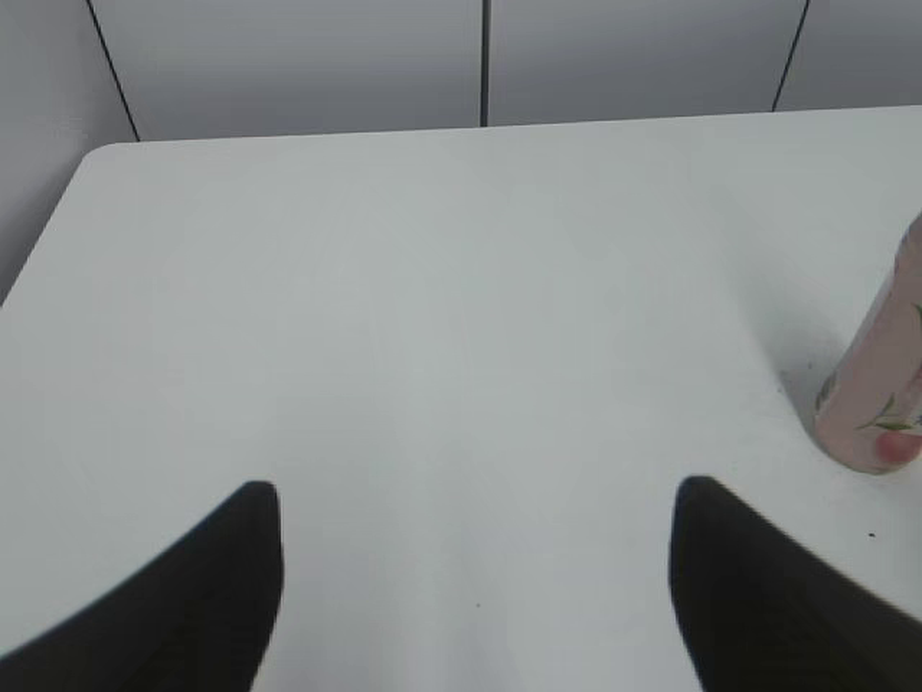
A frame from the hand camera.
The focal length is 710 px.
In the photo, the bottle at pixel (879, 381) is found to the right of the gripper.
Measured from the camera, the bottle at pixel (879, 381) is 37 cm away.
